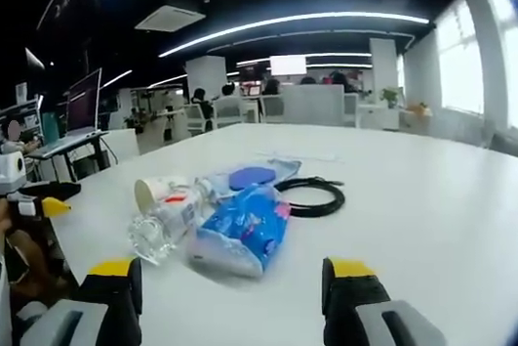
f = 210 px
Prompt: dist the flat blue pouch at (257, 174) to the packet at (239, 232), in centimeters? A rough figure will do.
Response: The packet at (239, 232) lies at a distance from the flat blue pouch at (257, 174) of about 25 cm.

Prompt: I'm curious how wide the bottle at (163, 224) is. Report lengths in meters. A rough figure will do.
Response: From the image, the width of the bottle at (163, 224) is estimated at 0.06 m.

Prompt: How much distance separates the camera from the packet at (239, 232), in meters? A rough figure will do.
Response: The camera sees the packet at (239, 232) at a depth of 0.21 m.

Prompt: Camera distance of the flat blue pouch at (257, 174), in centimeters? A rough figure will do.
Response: Measured from the camera, the flat blue pouch at (257, 174) is 44 cm away.

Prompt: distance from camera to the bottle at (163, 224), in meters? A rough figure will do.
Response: The bottle at (163, 224) lies at roughly 0.25 m from the camera.

